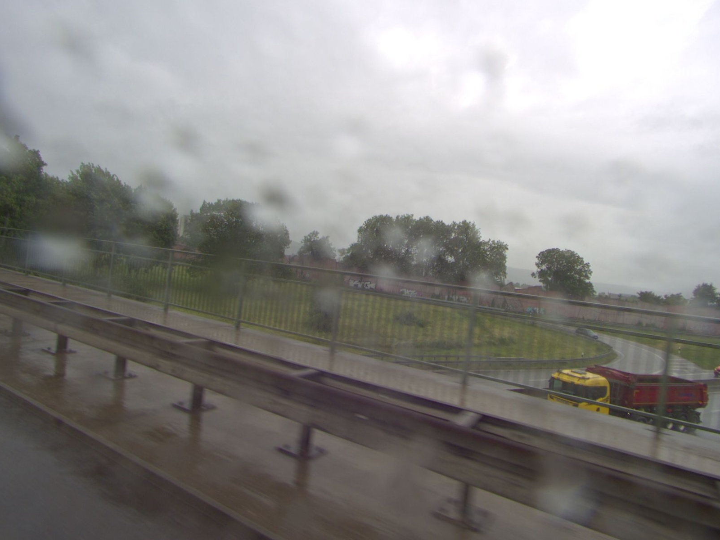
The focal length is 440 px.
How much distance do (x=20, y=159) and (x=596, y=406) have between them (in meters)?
41.3

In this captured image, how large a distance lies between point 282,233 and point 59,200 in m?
38.7

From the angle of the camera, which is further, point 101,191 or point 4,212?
point 101,191

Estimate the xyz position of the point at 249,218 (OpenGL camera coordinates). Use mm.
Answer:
(-17356, 7796, -70781)

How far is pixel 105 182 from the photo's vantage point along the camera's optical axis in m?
61.1

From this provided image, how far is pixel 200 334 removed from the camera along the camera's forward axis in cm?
765

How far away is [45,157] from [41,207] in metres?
4.15

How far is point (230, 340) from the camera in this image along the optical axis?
7455 mm

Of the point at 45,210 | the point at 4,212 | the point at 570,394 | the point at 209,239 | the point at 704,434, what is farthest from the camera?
the point at 209,239

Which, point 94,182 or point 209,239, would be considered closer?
point 94,182

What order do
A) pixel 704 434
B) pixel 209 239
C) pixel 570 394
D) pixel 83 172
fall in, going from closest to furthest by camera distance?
pixel 570 394 < pixel 704 434 < pixel 83 172 < pixel 209 239

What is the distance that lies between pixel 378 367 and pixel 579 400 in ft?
54.6

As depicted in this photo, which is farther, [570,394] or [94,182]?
[94,182]

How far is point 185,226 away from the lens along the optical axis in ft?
226

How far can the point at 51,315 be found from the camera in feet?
17.1

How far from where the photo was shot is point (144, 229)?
215 ft

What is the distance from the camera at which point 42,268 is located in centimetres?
1338

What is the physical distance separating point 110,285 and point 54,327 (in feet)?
22.2

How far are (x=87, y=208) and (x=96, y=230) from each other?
344 centimetres

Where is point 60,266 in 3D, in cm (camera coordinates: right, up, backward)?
(-844, 8, -1283)

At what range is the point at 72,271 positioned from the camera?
1246 cm

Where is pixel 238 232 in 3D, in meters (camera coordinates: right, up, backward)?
(-18.86, 5.52, -69.99)

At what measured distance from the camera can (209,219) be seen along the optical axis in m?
69.2
